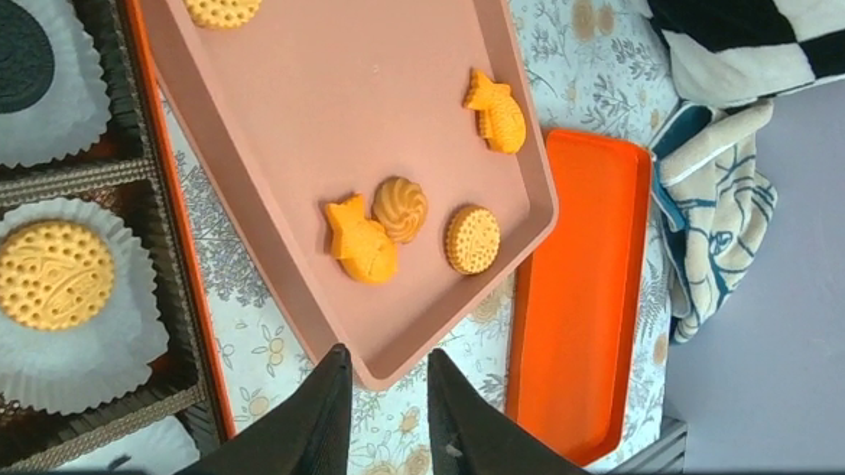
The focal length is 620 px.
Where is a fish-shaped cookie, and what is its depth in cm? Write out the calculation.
Pixel: (488, 98)
Opposite edges: (472, 71), (518, 149)
Span in pixels = √((518 − 472)² + (149 − 71)²) = 91 px
True span ≈ 6.3 cm
Depth = focal length × true span / span in pixels = 620 × 6.3 / 91 = 42.9 cm
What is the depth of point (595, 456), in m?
0.65
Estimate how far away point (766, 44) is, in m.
0.55
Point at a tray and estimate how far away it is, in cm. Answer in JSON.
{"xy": [314, 94], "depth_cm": 34.2}
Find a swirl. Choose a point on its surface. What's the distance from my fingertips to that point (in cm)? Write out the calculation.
Where the fingertips would meet: at (391, 356), depth ≈ 14.9 cm
Swirl: at (399, 207), depth ≈ 38.0 cm
Forward = object depth − fingertip depth = 38.0 − 14.9 = 23.1 cm
Right of the fingertips ≈ 0.2 cm
Down from the fingertips ≈ -6.2 cm
Total distance = √(forward² + right² + down²) = √(23.1² + 0.2² + (-6.2)²) = 23.9 cm
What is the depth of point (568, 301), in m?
0.59
